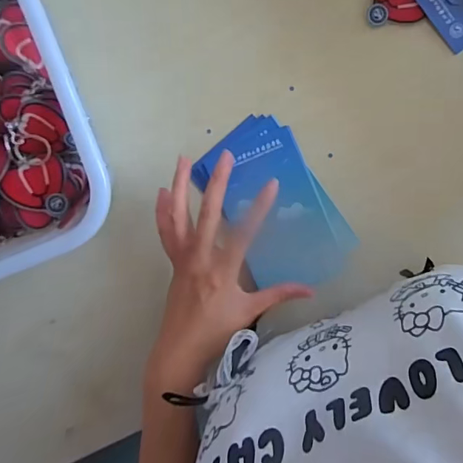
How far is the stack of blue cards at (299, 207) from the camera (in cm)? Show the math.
Edge pixels: (227, 133), (320, 284)
Real size ≈ 15.6 cm
Apparent size = √((320 - 227)² + (284 - 133)²) = 177 px
Focal length ≈ 440 px
Distance from the camera = focal length · real size / apparent size = 440 · 15.6 / 177 = 38.8 cm
